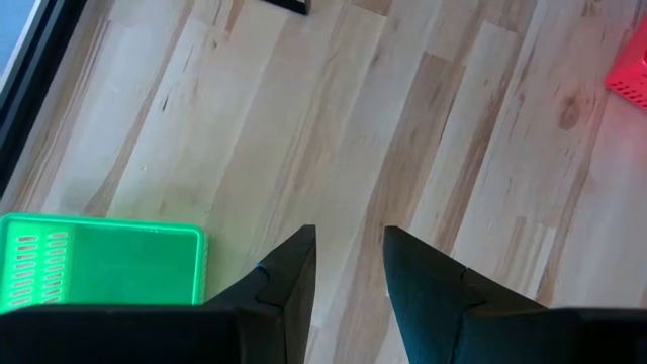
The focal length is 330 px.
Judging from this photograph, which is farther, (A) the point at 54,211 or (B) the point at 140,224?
(A) the point at 54,211

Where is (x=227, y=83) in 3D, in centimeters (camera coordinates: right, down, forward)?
(-9.2, -9.6, 30.8)

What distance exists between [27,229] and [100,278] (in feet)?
0.23

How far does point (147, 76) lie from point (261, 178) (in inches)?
5.75

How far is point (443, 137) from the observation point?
1.012ft

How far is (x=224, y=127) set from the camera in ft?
1.00

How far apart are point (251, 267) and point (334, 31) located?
235 mm

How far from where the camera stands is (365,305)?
11.86 inches

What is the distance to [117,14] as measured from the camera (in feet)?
1.01

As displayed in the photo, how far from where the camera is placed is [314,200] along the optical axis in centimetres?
30.4

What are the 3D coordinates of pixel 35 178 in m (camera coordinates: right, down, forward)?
(-0.270, -0.006, 0.301)

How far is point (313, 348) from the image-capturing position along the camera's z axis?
0.30m

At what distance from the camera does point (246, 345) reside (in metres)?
0.04

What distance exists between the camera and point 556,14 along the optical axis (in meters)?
0.32

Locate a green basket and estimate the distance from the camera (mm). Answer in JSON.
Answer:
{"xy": [101, 265], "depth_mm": 298}

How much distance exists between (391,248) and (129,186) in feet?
0.95

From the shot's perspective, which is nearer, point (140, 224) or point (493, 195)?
point (140, 224)
